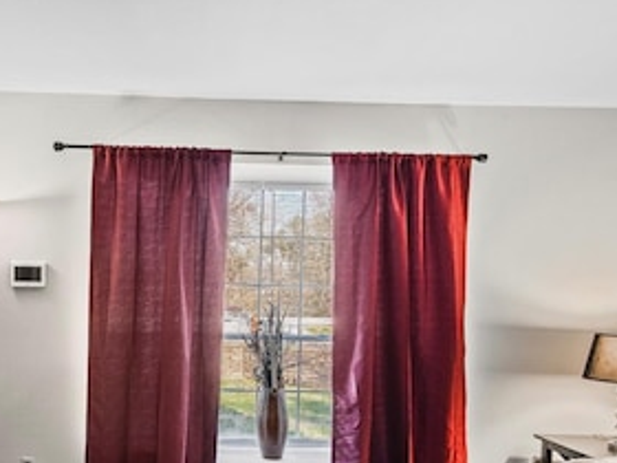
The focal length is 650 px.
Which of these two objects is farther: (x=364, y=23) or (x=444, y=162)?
(x=444, y=162)

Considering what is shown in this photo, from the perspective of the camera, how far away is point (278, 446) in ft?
12.8

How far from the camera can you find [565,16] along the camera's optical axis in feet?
10.0

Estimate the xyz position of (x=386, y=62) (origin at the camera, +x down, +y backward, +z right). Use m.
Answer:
(-0.81, -3.49, 0.35)

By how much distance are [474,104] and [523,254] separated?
0.96 m

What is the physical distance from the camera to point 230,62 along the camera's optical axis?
11.1ft

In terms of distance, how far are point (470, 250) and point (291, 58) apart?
1702 millimetres

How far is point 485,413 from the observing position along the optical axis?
421 cm

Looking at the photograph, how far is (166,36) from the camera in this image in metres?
2.99

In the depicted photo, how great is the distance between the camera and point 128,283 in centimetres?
365

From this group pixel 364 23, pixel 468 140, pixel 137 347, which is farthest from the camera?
pixel 468 140

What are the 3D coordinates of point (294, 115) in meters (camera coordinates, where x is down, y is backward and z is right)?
(-0.68, -4.12, -0.12)

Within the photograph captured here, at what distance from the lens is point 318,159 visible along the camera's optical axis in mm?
4107

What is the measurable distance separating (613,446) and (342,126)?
235cm

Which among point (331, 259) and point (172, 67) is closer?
point (172, 67)

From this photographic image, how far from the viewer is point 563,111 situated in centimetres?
448

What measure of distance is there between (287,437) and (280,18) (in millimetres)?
2479

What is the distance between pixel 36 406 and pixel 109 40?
2.11m

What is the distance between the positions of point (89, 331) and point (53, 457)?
2.62 ft

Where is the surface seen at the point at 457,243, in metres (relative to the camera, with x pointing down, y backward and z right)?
(0.10, -4.14, 0.84)

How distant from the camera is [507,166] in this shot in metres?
4.37

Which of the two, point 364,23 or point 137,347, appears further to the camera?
point 137,347

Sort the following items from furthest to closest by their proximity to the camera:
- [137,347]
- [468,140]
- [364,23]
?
[468,140], [137,347], [364,23]
